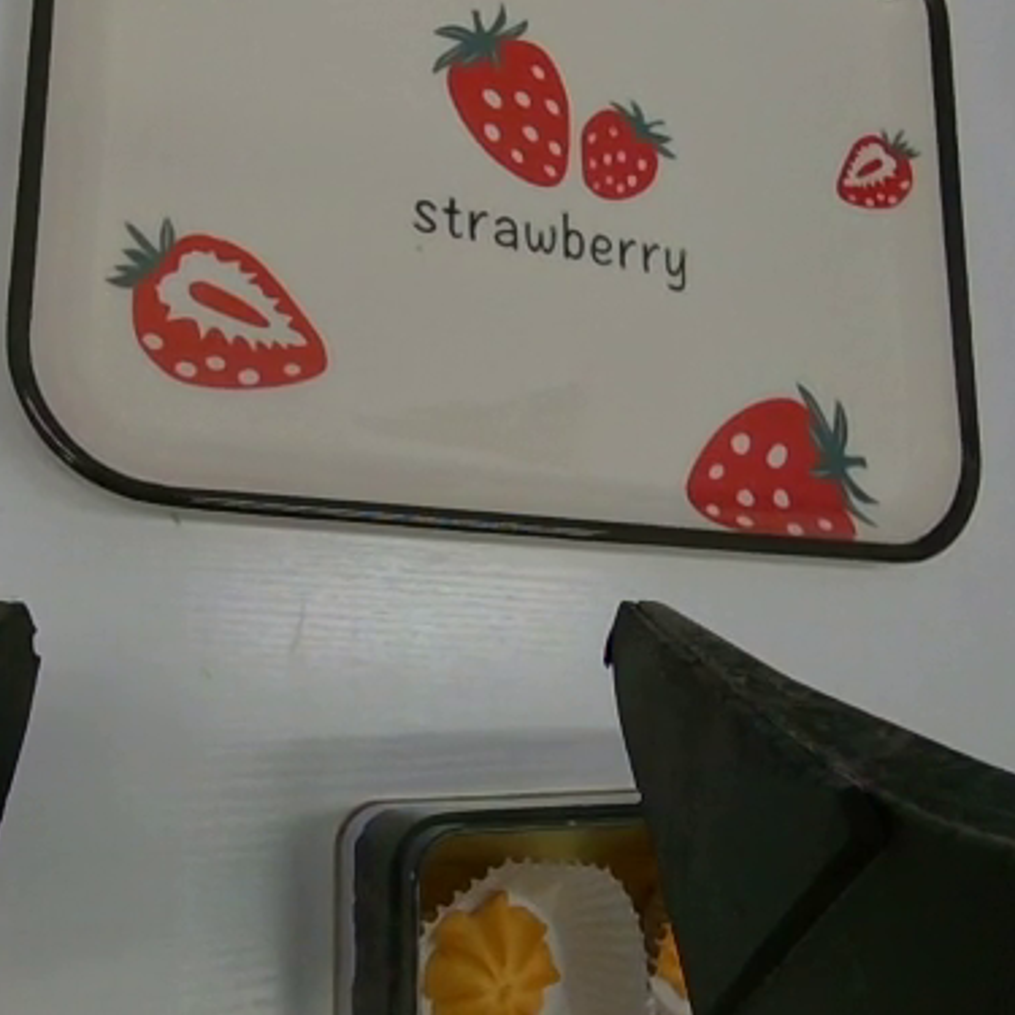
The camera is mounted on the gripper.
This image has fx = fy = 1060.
Query: Please estimate the real-world length of the printed strawberry at <507, 90>, taking its longest visible dimension. Tell me briefly.
Result: Around 61mm long.
